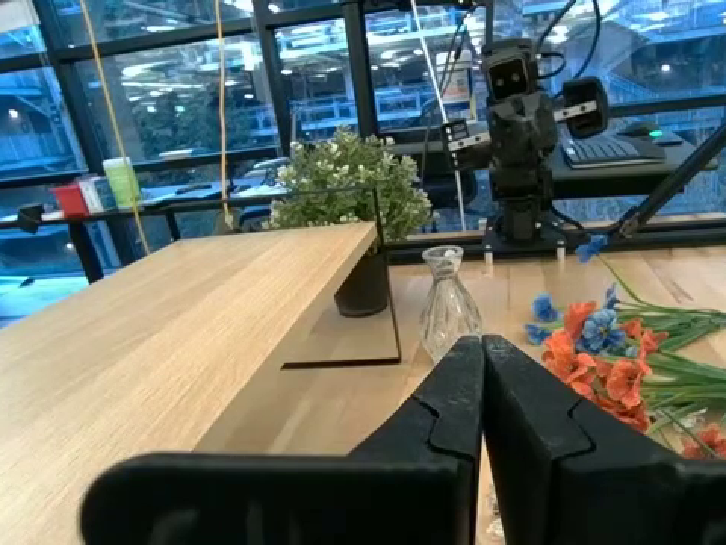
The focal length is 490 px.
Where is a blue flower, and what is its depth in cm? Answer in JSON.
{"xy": [602, 335], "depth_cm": 41.1}
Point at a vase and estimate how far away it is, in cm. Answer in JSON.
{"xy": [451, 312], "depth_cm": 45.9}
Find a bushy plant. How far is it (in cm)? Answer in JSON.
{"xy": [347, 161], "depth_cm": 54.7}
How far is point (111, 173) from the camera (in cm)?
200.3
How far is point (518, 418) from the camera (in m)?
0.070
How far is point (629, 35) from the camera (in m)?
2.537
